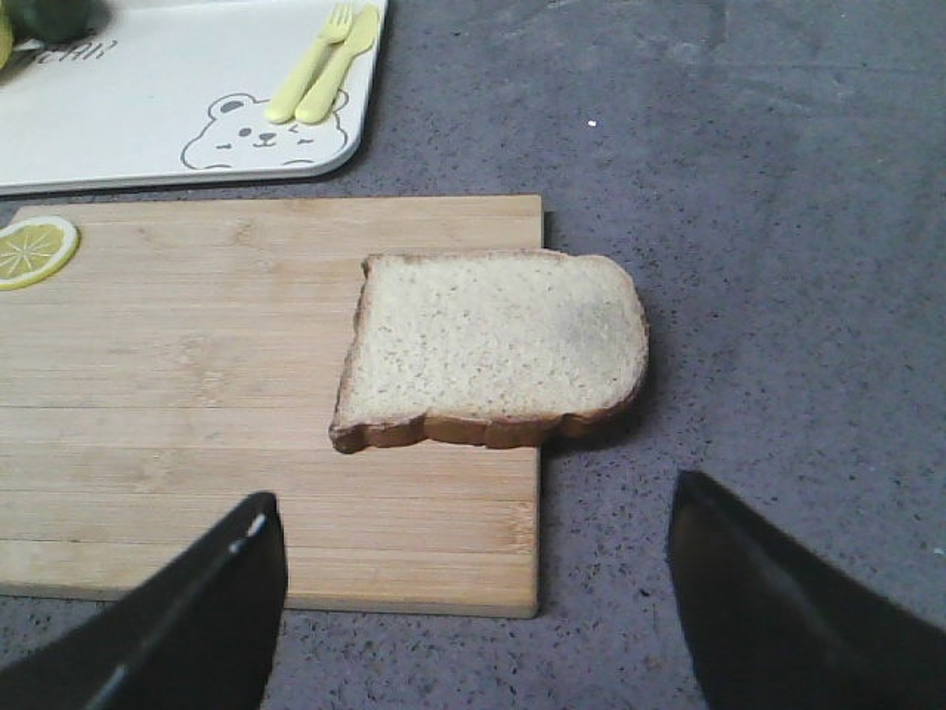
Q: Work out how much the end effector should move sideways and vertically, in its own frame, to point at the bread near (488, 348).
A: The gripper should go 0.005 m right and 0.049 m down.
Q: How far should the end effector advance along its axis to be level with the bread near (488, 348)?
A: The bread near (488, 348) is 0.209 m ahead.
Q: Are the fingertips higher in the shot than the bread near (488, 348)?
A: No.
